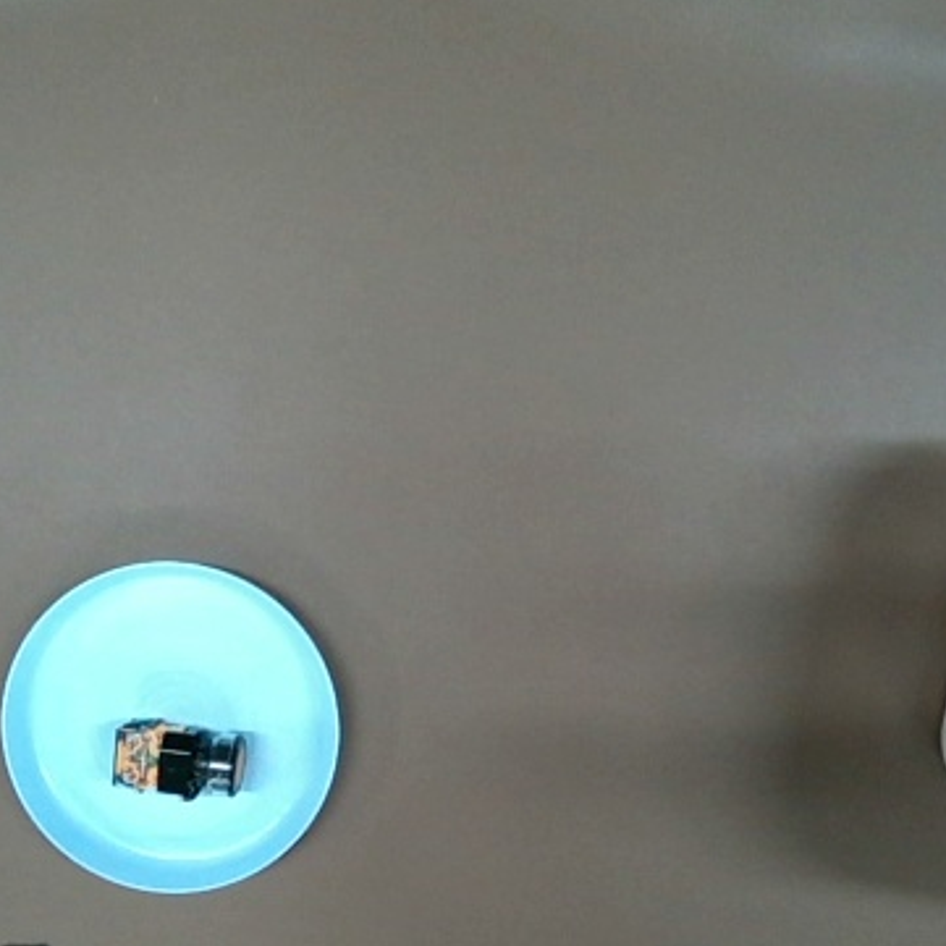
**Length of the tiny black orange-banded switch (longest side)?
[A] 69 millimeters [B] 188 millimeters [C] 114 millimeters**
A

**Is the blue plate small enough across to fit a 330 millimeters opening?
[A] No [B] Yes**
B

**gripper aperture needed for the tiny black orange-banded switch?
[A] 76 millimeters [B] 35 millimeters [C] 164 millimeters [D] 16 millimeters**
B

